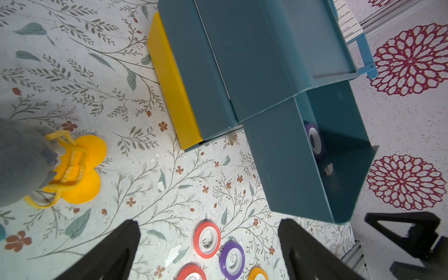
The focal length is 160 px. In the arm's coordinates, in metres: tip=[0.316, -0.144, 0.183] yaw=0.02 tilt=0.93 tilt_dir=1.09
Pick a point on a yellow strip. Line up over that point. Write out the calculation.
Yellow strip: at (182, 118)
Spot straight below the gripper: (149, 206)
Offset right in the picture ≈ 0.027 m
Offset up in the picture ≈ 0.125 m
Picture right, in the arm's axes = (cos(yaw), sin(yaw)) = (cos(0.02), sin(0.02)) = (1.000, 0.020)
Picture up, in the arm's axes = (-sin(yaw), cos(yaw)) = (-0.020, 1.000)
Move = offset right × picture right + offset up × picture up = 0.027 × (1.000, 0.020) + 0.125 × (-0.020, 1.000) = (0.025, 0.126) m
Target = tip + move = (0.316, -0.144) + (0.025, 0.126) = (0.341, -0.018) m
Length of the move = √(0.025² + 0.126²) = 0.128 m
Lined up to begin with (within 0.02 m)? 0.128 ≥ 0.02, so no
